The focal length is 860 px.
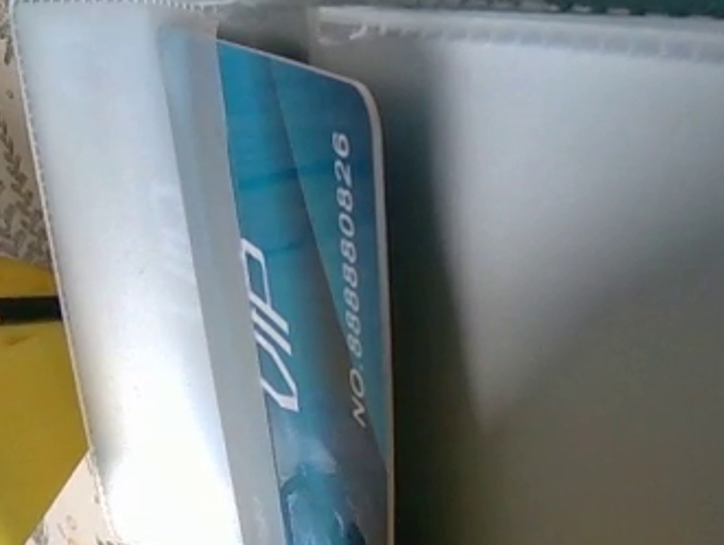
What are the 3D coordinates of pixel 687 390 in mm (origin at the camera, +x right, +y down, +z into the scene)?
(25, 9, 65)

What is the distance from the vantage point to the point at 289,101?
8.1 centimetres

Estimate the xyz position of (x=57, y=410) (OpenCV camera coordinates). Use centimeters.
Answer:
(-5.1, 2.3, 14.4)

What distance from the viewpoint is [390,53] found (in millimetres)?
76

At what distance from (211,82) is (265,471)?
4.9 centimetres

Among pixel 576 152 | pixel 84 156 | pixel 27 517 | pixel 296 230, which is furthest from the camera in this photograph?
pixel 27 517

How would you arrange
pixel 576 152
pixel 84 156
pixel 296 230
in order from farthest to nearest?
pixel 84 156 → pixel 296 230 → pixel 576 152

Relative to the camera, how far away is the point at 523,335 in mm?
75

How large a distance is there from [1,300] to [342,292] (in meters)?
0.100

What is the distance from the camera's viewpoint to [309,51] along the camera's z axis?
0.270 ft

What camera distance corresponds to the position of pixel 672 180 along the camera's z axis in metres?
0.061

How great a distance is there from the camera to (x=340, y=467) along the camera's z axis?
0.092 m

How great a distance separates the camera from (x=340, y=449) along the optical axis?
91 millimetres

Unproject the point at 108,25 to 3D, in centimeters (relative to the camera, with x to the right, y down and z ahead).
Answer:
(-3.1, -3.1, 10.7)

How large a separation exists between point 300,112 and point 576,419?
3.7cm

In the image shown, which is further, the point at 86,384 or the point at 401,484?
the point at 86,384

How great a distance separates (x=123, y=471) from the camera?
14.2 centimetres

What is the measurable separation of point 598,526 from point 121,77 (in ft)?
0.255

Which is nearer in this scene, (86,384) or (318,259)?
(318,259)

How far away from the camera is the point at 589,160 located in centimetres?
6.5

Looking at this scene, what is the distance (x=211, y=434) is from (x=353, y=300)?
0.052m

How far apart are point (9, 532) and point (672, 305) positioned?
0.116 meters

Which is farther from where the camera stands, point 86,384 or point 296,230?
point 86,384
